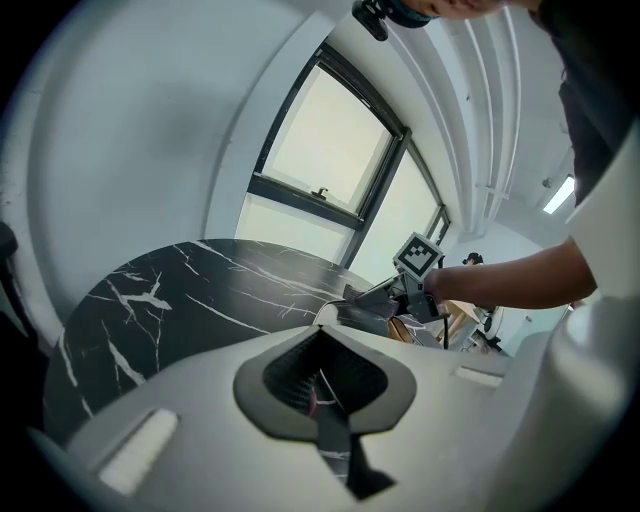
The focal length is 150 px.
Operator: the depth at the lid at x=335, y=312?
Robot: About 324 mm
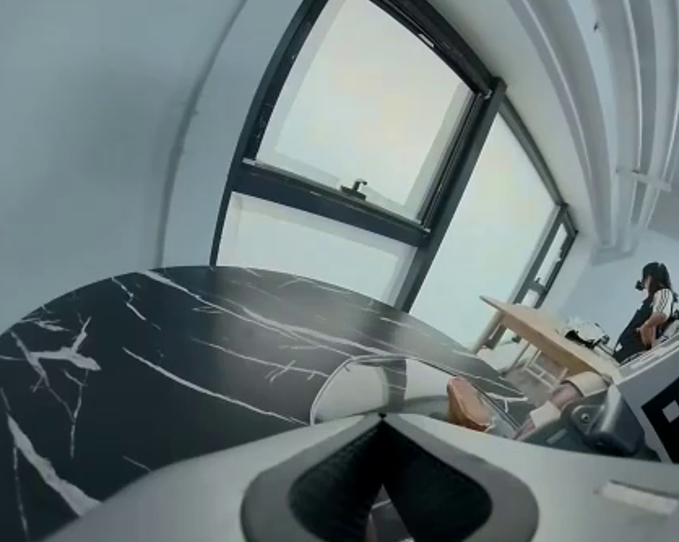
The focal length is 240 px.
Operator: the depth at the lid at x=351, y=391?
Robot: About 278 mm
